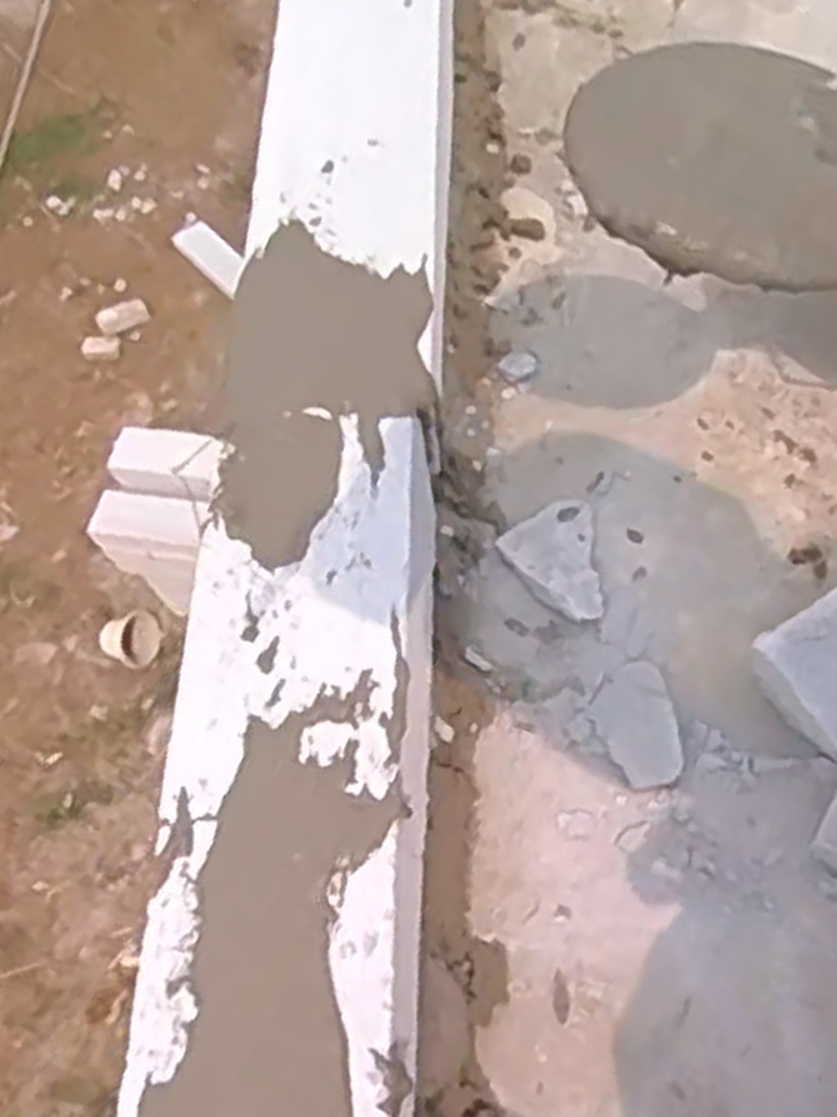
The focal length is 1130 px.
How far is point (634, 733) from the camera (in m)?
0.58
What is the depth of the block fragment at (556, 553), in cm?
63.5
